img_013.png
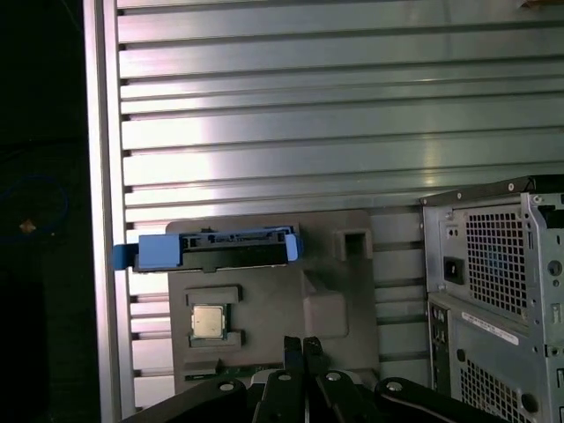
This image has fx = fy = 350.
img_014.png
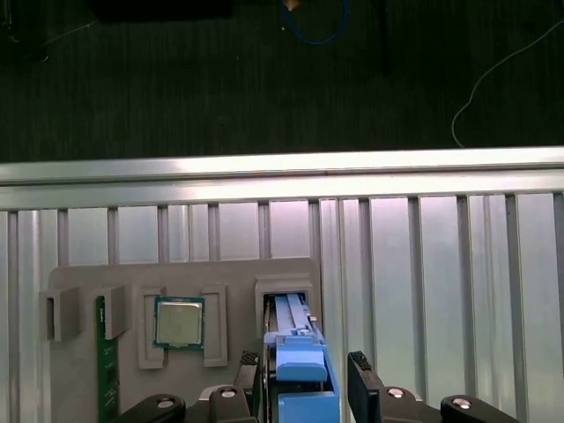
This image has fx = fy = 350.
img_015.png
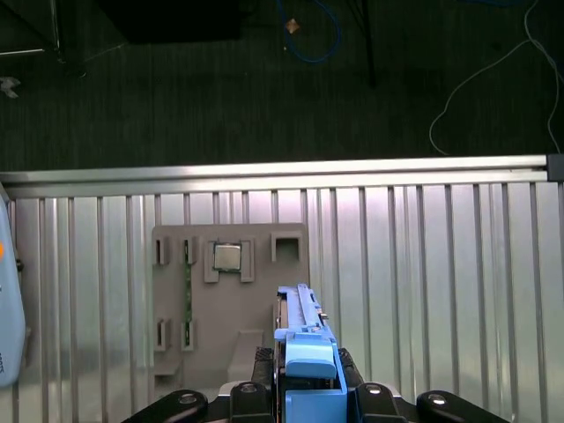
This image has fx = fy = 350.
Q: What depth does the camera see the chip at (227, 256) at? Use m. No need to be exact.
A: 0.45 meters.
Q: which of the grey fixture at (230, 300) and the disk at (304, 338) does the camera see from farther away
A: The grey fixture.
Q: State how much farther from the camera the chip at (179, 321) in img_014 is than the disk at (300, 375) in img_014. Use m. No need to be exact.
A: 0.14 meters.
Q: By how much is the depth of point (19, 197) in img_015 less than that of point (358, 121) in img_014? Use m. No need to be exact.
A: 0.60 meters.
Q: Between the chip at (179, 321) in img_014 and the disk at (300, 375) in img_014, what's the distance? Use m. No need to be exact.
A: 0.16 meters.
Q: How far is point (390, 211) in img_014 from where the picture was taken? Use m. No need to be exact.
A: 0.28 meters.
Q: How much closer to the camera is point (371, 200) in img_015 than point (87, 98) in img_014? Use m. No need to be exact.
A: 0.58 meters.
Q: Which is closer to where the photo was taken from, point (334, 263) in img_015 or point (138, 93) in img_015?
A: Point (334, 263) in img_015.
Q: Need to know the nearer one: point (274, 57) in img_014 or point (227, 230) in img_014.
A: Point (227, 230) in img_014.
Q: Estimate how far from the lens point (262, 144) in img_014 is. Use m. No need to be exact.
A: 1.06 meters.
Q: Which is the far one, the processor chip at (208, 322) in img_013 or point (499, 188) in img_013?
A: The processor chip at (208, 322) in img_013.
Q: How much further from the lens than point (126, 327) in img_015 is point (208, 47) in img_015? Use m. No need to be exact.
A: 0.83 meters.
